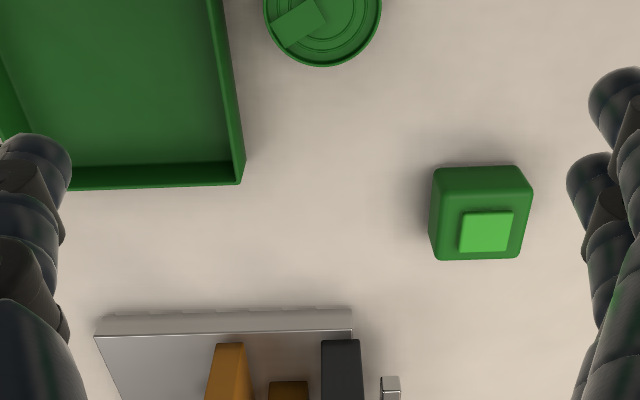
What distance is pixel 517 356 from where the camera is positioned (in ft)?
1.370

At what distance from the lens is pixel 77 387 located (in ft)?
0.224

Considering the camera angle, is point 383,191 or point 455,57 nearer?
point 455,57

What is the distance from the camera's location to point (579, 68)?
0.275 metres

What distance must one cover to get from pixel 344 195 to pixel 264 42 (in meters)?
0.111

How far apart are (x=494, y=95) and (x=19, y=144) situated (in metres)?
0.246

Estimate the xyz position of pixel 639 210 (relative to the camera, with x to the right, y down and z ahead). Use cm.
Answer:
(5.2, 0.2, 7.9)

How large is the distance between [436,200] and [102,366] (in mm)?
326

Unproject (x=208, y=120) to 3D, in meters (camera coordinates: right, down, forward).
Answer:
(-0.067, -0.047, 0.291)

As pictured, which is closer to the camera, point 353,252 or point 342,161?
point 342,161

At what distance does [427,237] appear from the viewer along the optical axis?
0.344 meters

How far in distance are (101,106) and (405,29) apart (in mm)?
180

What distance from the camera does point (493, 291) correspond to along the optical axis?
374 mm

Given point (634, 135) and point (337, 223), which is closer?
point (634, 135)

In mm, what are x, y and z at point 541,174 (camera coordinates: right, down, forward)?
(143, -16, 315)

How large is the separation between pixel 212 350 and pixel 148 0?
0.839ft

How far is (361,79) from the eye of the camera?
0.279 meters

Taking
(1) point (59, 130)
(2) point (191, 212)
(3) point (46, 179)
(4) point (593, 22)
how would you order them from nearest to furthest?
1. (3) point (46, 179)
2. (4) point (593, 22)
3. (1) point (59, 130)
4. (2) point (191, 212)

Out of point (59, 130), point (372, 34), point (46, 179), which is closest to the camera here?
point (46, 179)

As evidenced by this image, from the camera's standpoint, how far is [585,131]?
0.975 feet

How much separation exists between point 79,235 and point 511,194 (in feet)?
0.951

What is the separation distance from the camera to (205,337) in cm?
37.2

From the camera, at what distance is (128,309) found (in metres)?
0.387
